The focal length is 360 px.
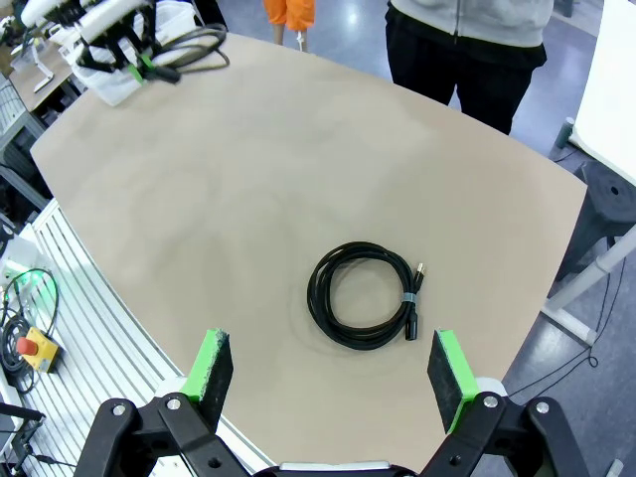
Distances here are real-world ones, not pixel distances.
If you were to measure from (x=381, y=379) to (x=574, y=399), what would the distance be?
115.9 cm

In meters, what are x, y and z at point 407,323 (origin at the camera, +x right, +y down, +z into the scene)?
(0.106, 0.090, 0.417)

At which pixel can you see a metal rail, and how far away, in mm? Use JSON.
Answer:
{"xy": [70, 299], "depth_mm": 699}

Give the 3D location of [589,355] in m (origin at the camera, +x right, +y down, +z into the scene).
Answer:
(1.058, 0.419, 1.082)

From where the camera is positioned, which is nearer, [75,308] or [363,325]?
[363,325]

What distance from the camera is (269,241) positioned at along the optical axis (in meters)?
0.51

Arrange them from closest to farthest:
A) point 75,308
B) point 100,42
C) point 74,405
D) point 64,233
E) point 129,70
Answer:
point 100,42
point 129,70
point 74,405
point 75,308
point 64,233

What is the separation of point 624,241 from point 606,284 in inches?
26.47

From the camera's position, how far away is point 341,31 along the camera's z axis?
7.380 ft

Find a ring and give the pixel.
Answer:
(363, 294)

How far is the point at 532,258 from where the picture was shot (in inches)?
17.20

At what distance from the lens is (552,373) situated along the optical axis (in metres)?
1.09

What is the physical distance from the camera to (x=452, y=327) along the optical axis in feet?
1.37

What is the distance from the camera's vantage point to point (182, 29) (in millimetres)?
729

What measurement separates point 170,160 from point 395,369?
0.53m

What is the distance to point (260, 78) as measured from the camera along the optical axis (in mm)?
689

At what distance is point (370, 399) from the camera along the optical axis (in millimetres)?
395

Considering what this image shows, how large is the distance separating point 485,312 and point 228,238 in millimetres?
373
